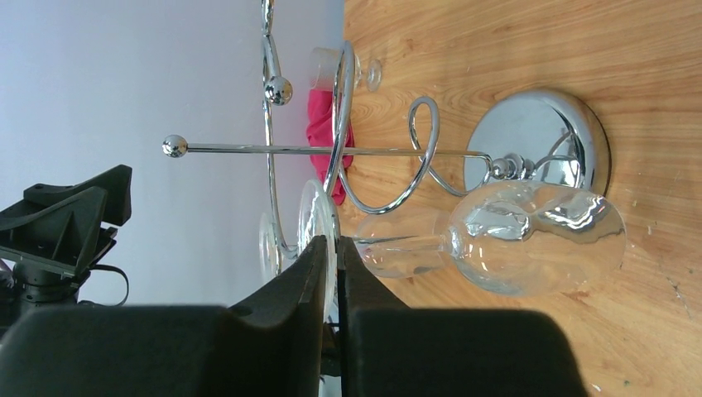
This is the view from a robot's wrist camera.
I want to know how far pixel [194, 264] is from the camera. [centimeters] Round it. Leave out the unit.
81
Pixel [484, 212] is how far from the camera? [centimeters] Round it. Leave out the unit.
21
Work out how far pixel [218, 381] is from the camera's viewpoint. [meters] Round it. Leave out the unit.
0.04
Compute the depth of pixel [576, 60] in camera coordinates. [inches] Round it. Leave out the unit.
12
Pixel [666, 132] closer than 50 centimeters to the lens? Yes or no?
Yes.
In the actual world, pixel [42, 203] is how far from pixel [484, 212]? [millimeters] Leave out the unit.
424
